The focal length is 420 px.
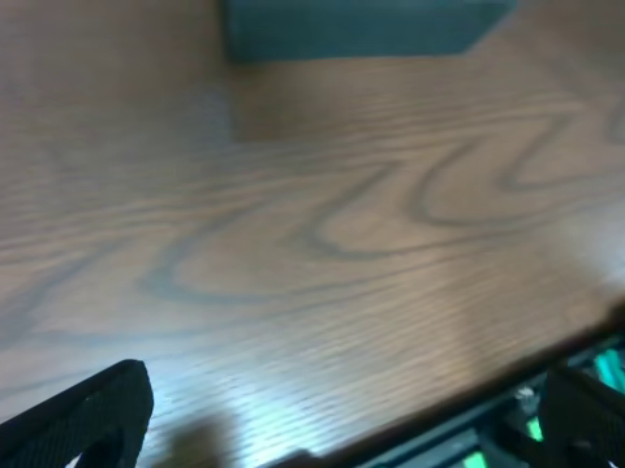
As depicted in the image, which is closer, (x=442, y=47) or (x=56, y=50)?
(x=56, y=50)

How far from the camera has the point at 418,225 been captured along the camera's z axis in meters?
0.349

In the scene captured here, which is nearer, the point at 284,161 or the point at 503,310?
the point at 284,161

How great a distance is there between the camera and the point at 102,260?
0.296 m

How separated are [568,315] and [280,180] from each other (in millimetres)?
289

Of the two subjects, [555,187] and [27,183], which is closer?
[27,183]

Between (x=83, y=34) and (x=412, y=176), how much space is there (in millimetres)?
265

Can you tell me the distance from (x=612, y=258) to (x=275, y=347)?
1.098 feet

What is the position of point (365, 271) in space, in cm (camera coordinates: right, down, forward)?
(4.2, 2.9, 33.5)

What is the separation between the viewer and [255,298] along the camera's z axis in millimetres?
315

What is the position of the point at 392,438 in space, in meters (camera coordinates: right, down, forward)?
(0.062, 0.159, 0.323)

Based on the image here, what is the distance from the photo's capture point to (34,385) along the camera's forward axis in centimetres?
28.1

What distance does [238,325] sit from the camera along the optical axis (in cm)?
31.1

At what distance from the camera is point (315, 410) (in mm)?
317

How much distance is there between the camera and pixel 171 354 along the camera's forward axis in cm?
29.9

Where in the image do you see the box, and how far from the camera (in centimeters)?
(358, 27), 29.6 centimeters

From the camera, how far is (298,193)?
12.98 inches

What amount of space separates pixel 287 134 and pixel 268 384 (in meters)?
0.189
